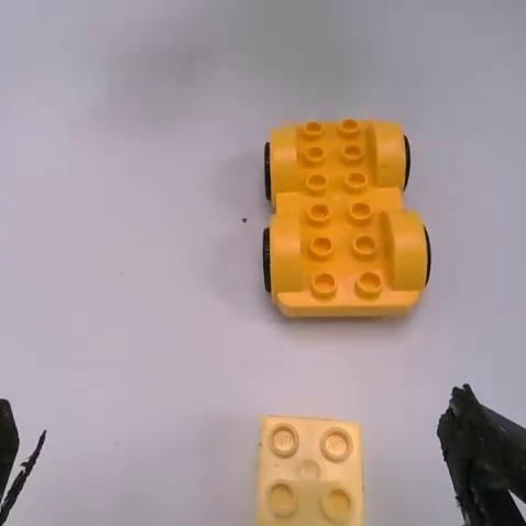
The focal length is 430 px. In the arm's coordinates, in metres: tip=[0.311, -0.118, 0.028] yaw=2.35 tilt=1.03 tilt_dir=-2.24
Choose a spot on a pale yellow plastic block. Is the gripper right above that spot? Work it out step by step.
Pale yellow plastic block: at (310, 468)
Going straight down, the gripper lands at: (255, 457)
Offset right in the picture ≈ 0.016 m
Offset up in the picture ≈ -0.003 m
Picture right, in the arm's axes = (cos(yaw), sin(yaw)) = (cos(2.35), sin(2.35)) = (-0.703, 0.711)
Picture up, in the arm's axes = (-sin(yaw), cos(yaw)) = (-0.711, -0.703)
Move = offset right × picture right + offset up × picture up = 0.016 × (-0.703, 0.711) + (-0.003) × (-0.711, -0.703) = (-0.009, 0.013) m
New position = tip + move = (0.311, -0.118) + (-0.009, 0.013) = (0.302, -0.105) m
Distance to move = √((-0.009)² + 0.013²) = 0.016 m
Lined up (within 0.02 m)? 0.016 < 0.02, so yes
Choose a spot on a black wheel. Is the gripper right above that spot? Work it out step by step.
Black wheel: at (266, 233)
Going straight down, the gripper lands at: (255, 457)
Offset right in the picture ≈ 0.009 m
Offset up in the picture ≈ 0.081 m
Picture right, in the arm's axes = (cos(yaw), sin(yaw)) = (cos(2.35), sin(2.35)) = (-0.703, 0.711)
Picture up, in the arm's axes = (-sin(yaw), cos(yaw)) = (-0.711, -0.703)
Move = offset right × picture right + offset up × picture up = 0.009 × (-0.703, 0.711) + 0.081 × (-0.711, -0.703) = (-0.064, -0.051) m
New position = tip + move = (0.311, -0.118) + (-0.064, -0.051) = (0.247, -0.169) m
Distance to move = √((-0.064)² + (-0.051)²) = 0.082 m
Lined up (within 0.02 m)? 0.082 ≥ 0.02, so no
